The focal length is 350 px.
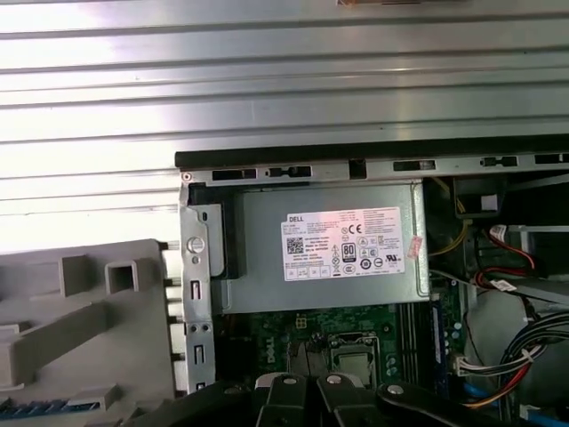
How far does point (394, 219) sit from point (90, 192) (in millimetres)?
319

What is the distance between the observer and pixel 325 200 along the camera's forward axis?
226mm

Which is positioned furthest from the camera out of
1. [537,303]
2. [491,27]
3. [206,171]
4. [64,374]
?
[491,27]

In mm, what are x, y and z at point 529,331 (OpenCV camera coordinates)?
(224, 103, 317)

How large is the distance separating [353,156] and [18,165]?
0.367 metres

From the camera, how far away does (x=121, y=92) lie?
1.256ft

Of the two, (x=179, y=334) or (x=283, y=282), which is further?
(x=179, y=334)

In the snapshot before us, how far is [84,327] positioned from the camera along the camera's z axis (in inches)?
12.94

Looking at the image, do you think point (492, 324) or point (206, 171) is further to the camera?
point (492, 324)

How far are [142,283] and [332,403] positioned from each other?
0.285 metres

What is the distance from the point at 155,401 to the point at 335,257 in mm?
272

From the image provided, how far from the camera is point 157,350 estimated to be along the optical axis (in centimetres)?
36.8

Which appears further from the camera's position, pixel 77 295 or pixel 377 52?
pixel 377 52

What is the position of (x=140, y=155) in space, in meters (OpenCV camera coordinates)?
(-0.155, -0.068, 0.380)

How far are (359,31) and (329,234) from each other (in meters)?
0.280

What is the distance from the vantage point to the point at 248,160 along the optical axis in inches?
8.47

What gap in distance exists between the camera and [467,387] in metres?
0.338

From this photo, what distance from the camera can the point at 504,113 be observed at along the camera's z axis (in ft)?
1.291

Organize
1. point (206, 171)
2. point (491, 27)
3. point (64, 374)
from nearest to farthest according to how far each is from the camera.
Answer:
point (206, 171)
point (64, 374)
point (491, 27)

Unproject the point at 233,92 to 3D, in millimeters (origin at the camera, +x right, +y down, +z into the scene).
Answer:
(-55, -138, 386)

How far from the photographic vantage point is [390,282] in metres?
0.226

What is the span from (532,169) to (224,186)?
0.194 metres

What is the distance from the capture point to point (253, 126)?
1.263 feet
